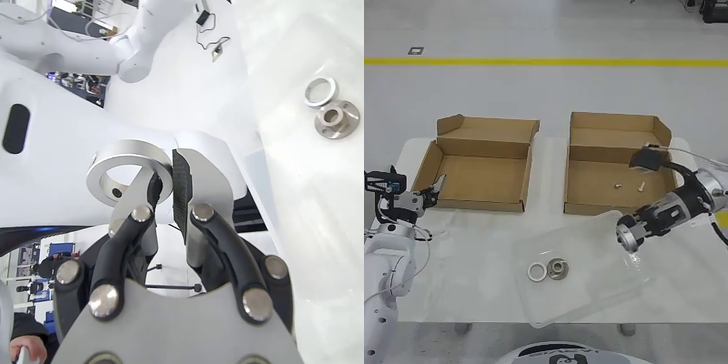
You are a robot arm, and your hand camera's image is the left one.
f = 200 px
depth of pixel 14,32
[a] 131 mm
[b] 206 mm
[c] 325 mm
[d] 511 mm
c
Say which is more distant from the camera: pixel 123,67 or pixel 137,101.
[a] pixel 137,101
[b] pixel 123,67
a
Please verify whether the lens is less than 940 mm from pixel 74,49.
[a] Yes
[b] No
a
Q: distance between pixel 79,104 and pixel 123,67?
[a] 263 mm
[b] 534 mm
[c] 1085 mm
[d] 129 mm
a
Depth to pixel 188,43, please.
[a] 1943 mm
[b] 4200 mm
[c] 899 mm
a
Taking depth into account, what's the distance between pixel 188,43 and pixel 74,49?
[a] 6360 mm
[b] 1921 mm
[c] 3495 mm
b
